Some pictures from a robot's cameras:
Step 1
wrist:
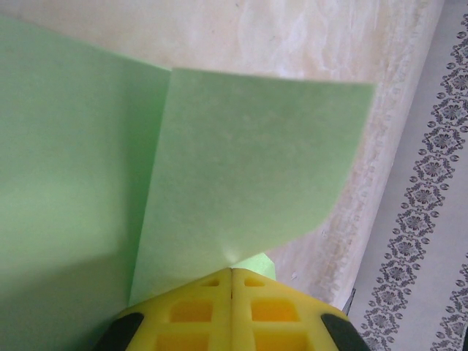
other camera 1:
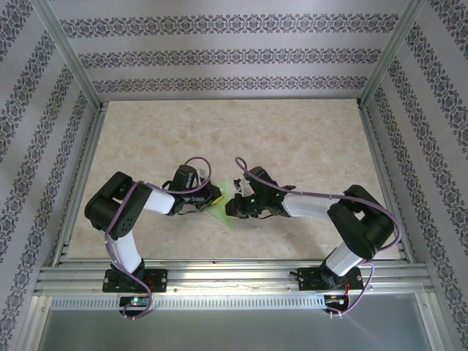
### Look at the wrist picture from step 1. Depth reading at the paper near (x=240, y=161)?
2.7 in

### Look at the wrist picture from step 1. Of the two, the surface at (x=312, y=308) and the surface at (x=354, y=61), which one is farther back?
the surface at (x=354, y=61)

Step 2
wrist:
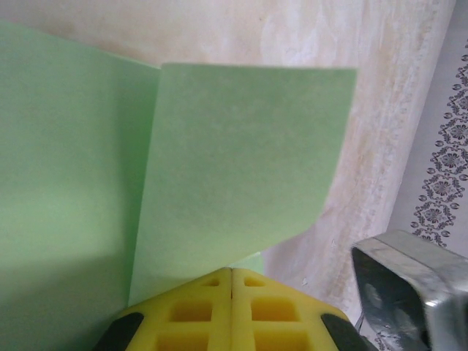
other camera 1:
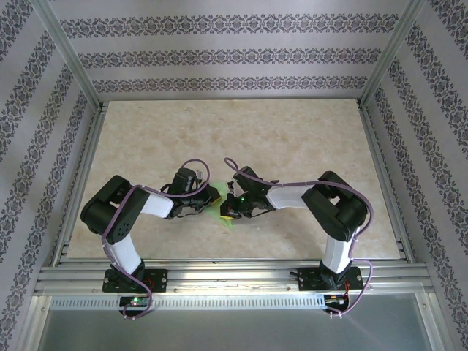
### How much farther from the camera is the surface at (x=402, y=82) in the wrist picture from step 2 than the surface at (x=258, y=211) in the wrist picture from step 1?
8.5 in

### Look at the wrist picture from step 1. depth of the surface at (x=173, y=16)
2.1 in

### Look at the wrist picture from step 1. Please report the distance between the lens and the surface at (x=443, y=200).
22.7 in

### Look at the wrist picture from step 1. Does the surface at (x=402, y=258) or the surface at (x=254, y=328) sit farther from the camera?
the surface at (x=402, y=258)

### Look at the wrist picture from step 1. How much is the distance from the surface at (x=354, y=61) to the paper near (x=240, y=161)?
5.1 in

